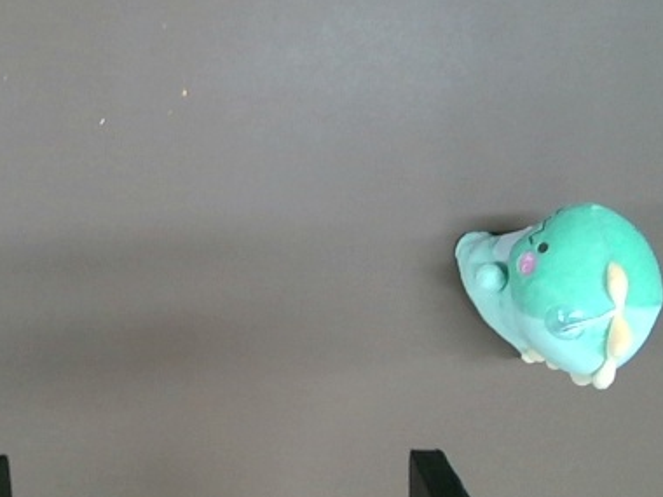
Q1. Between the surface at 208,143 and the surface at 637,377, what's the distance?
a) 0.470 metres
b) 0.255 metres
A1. a

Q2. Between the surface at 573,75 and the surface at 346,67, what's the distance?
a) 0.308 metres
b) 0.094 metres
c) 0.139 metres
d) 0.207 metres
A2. d

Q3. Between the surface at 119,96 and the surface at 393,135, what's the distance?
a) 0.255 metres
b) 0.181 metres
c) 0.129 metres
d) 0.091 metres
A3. a

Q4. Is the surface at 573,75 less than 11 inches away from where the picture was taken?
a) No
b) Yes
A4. a

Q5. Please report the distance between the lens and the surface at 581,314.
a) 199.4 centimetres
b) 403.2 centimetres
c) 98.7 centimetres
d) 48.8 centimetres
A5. d

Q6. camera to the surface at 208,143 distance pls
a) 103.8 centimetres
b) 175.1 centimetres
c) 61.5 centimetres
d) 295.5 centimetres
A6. c

